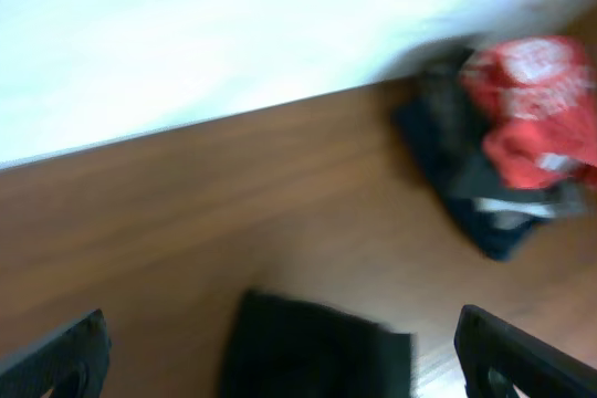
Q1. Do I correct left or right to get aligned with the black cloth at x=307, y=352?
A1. Right.

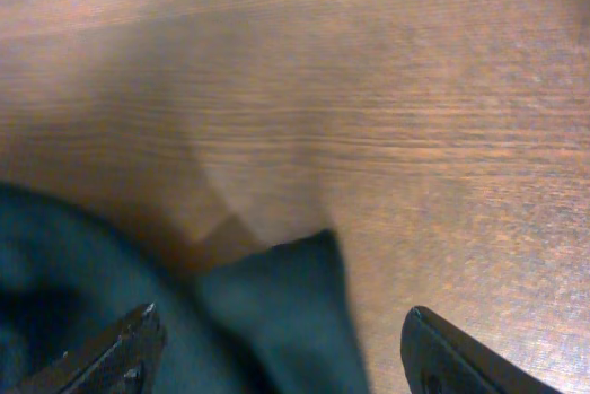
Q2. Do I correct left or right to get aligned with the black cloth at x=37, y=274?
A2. Left.

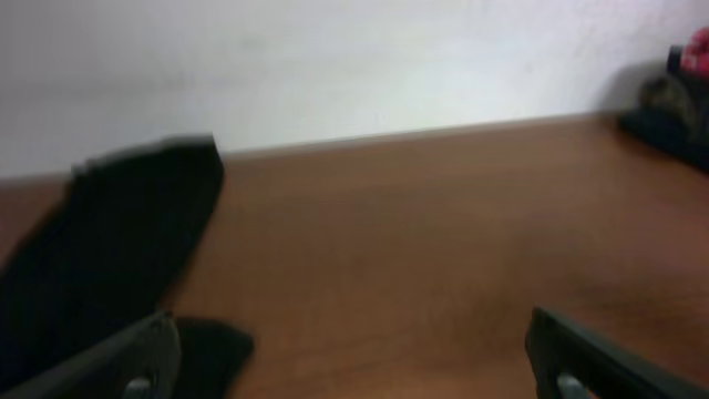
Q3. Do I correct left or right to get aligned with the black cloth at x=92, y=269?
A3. Left.

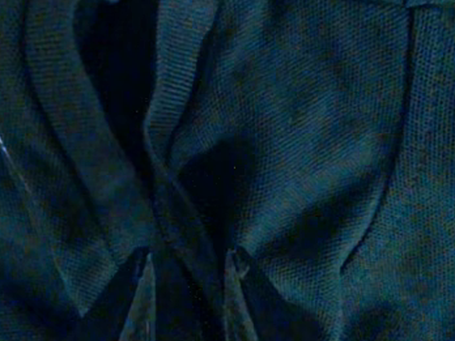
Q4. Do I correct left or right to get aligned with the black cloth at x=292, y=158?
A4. Right.

